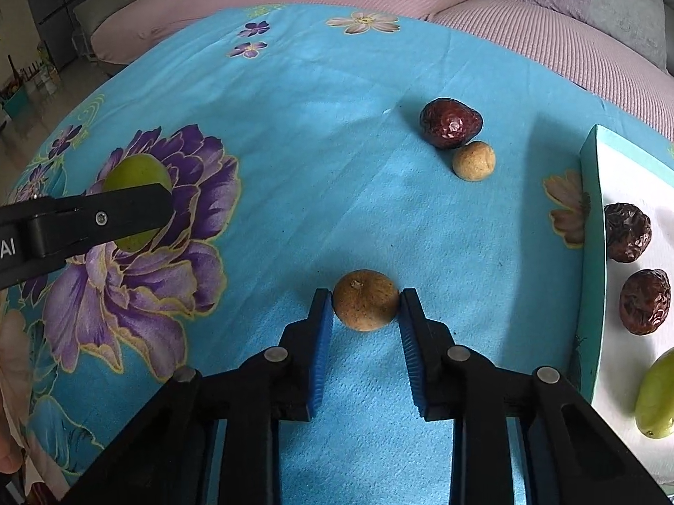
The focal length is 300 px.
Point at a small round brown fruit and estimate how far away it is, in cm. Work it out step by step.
Location: (366, 311)
Opposite edges: (333, 300), (398, 300)
Span in pixels = 398 - 333 = 65 px
Real span ~ 2.5 cm
Depth = focal length * real span / span in pixels = 300 * 2.5 / 65 = 11.5 cm
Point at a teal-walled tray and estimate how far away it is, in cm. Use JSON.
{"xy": [590, 227], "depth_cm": 13.2}
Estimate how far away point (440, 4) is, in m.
0.489
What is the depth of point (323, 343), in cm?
9.0
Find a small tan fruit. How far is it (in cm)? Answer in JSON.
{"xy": [473, 161], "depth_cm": 15.8}
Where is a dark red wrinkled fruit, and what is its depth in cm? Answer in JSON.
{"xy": [451, 124], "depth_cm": 16.7}
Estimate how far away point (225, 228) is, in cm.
14.6
